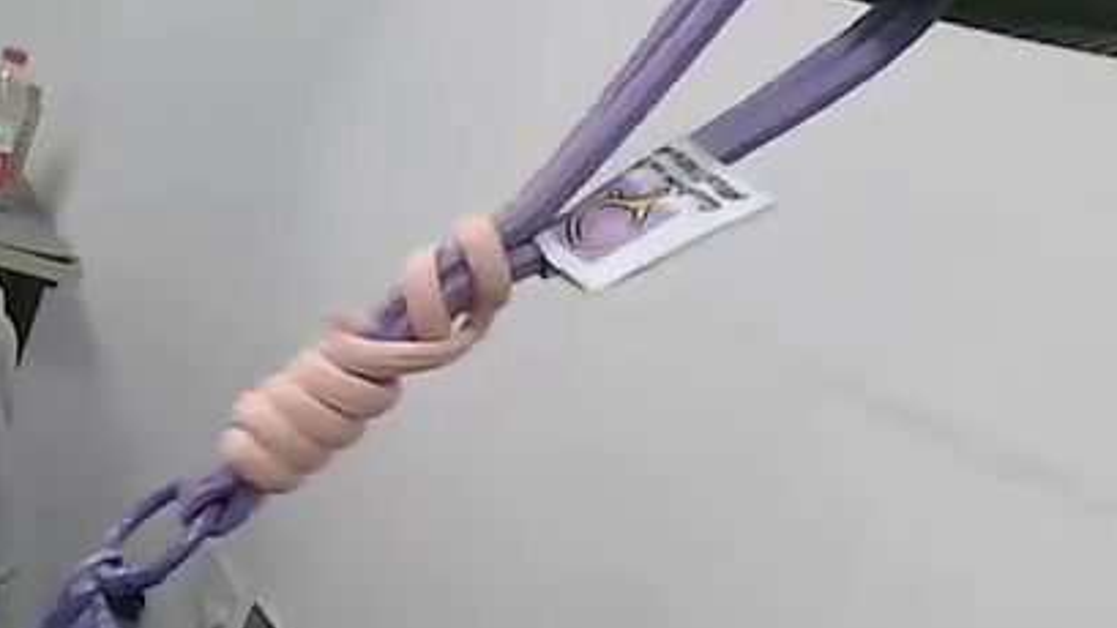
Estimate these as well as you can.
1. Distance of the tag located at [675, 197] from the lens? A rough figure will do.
201 millimeters.
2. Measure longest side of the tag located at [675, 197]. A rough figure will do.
34 millimeters.
